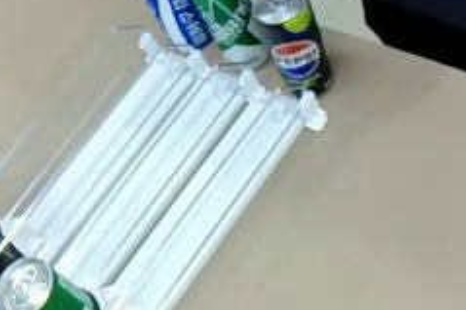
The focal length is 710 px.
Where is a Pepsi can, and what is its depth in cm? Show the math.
Pixel: (283, 14)
Edges: (272, 47), (318, 32)
Size in pixels = √((318 - 272)² + (47 - 32)²) = 48 px
Physical size ≈ 4.5 cm
Distance from the camera = focal length × physical size / size in pixels = 710 × 4.5 / 48 = 66.6 cm
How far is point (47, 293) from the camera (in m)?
0.51
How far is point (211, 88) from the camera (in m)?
0.74
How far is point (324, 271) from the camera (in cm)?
60.1
